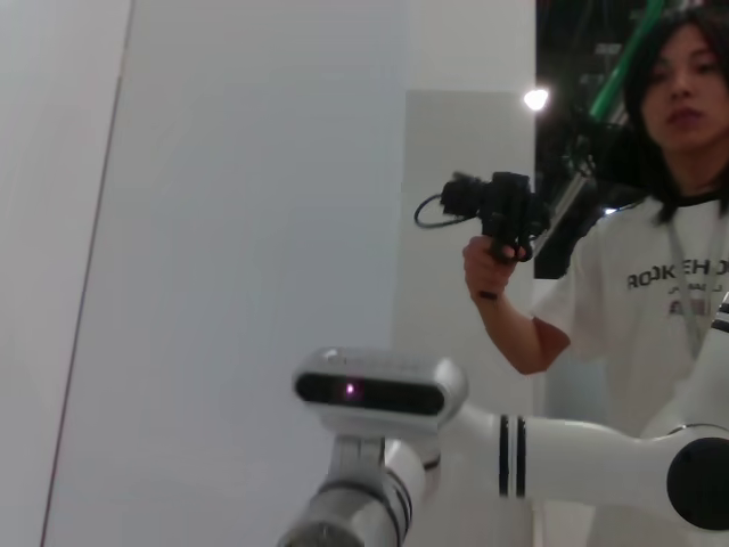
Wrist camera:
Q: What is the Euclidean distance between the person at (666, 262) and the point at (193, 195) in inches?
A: 28.3
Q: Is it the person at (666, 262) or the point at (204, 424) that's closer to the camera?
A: point at (204, 424)
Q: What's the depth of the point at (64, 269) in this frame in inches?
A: 32.8
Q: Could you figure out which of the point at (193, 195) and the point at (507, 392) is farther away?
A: point at (507, 392)
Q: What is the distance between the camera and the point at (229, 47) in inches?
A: 39.1
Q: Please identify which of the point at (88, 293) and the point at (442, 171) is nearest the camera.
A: point at (88, 293)
